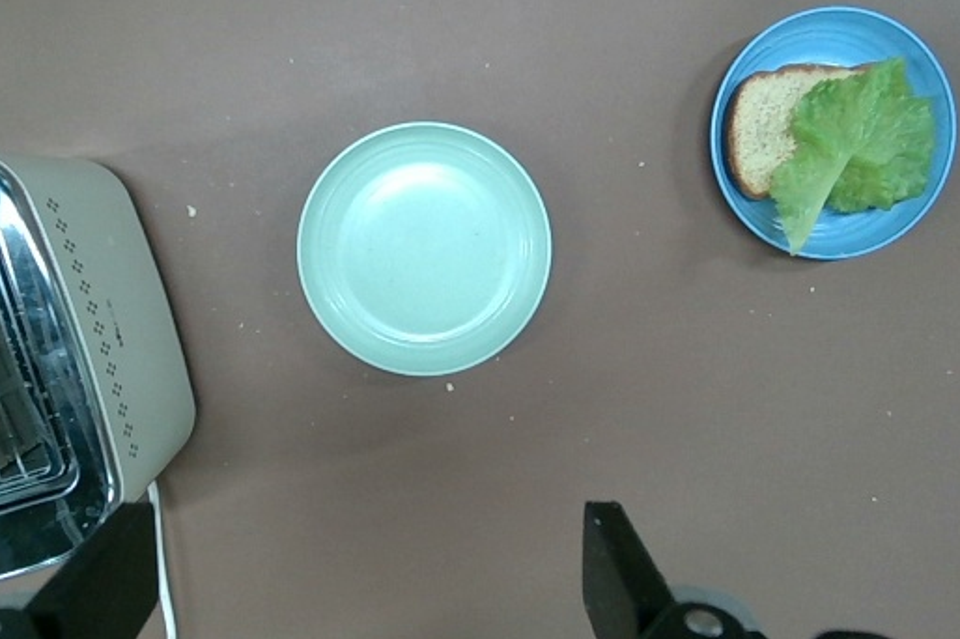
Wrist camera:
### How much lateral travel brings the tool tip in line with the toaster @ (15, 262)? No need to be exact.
Roughly 22 cm to the left.

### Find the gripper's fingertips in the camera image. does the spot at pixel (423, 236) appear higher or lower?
The spot at pixel (423, 236) is higher in the camera image.

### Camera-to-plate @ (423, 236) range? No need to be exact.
It's 58 cm away.

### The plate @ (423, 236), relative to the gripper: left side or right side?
Pretty sure it's right.

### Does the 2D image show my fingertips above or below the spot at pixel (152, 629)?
In the 2D image, the fingertips are above the spot at pixel (152, 629).

